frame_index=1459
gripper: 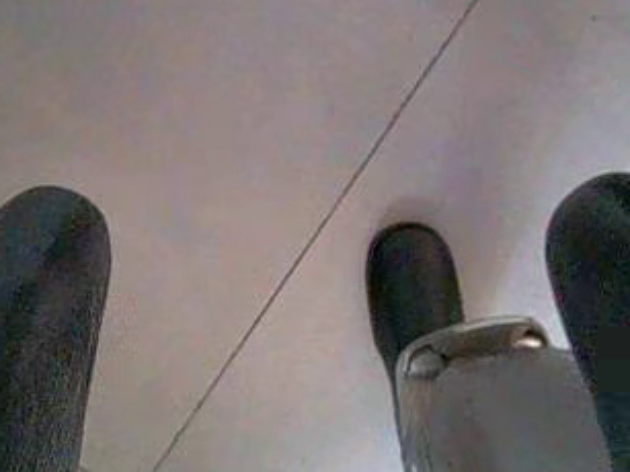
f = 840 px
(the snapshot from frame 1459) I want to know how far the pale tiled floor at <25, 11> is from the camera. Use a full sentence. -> The camera sees the pale tiled floor at <25, 11> at a depth of 61.1 cm.
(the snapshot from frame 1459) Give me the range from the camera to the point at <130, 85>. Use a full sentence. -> By my estimate, the point at <130, 85> is 61.6 cm from the camera.
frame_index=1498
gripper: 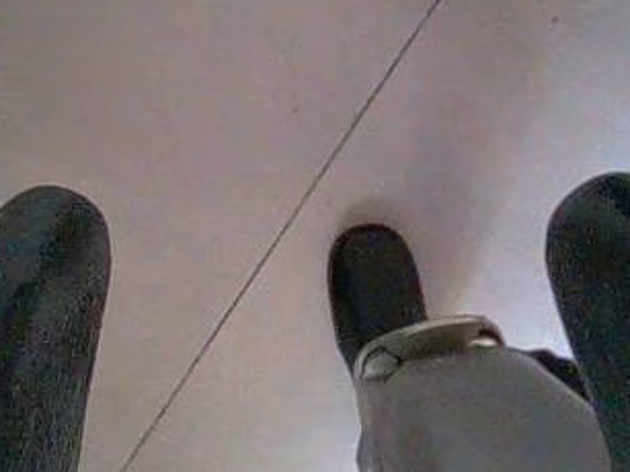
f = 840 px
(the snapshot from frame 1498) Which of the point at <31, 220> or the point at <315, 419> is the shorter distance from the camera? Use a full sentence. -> Out of the point at <31, 220> and the point at <315, 419>, closest to the camera is the point at <31, 220>.
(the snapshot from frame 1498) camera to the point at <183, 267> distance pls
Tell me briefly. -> The depth at the point at <183, 267> is 62.7 cm.
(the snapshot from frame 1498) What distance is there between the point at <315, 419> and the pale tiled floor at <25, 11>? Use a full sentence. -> The pale tiled floor at <25, 11> lies at a distance from the point at <315, 419> of about 37.6 cm.
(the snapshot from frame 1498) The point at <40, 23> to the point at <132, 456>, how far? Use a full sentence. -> In the real scene, the point at <40, 23> and the point at <132, 456> are separated by 33.6 cm, point to point.
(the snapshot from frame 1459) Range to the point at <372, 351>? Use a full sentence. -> Looking through the camera, the point at <372, 351> is about 64.2 cm away.
